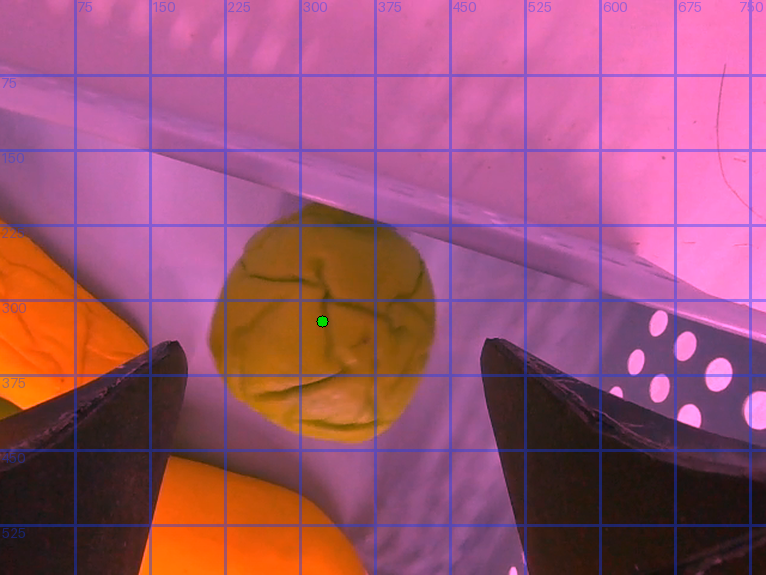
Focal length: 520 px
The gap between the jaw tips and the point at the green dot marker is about 1.5cm.
